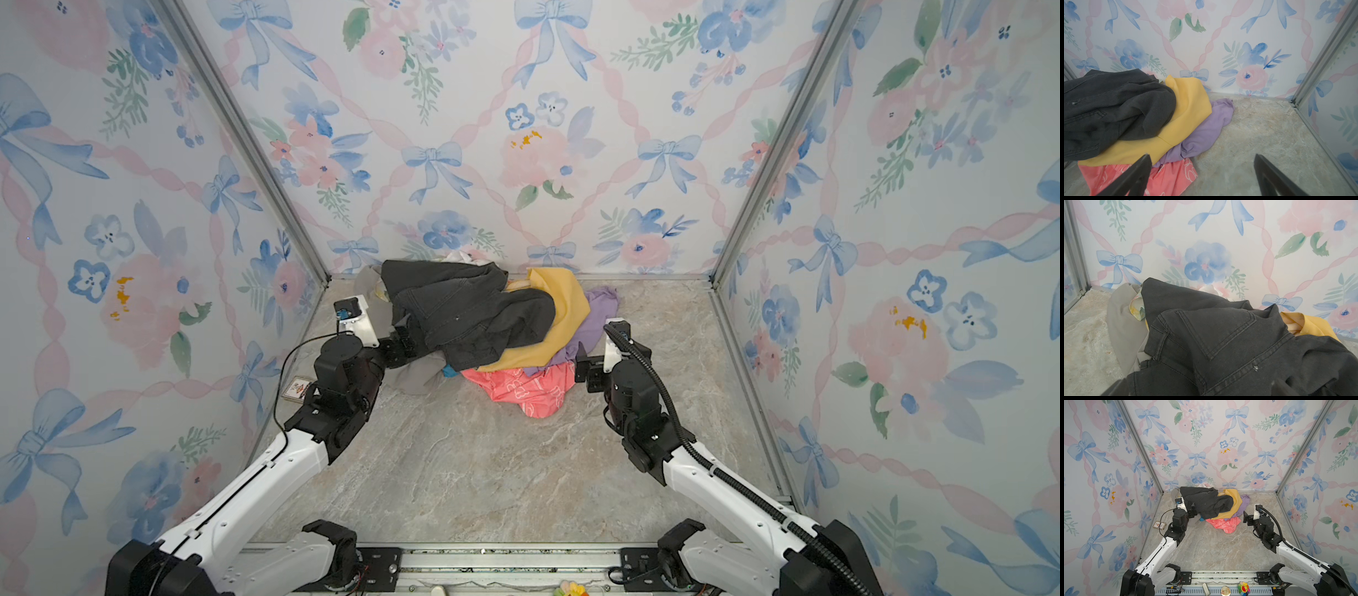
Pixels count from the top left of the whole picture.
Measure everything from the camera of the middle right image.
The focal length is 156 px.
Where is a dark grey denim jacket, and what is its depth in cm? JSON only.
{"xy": [1220, 348], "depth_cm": 24.4}
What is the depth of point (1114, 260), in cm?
49.5
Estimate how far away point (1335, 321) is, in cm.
60.7
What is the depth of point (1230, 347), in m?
0.247
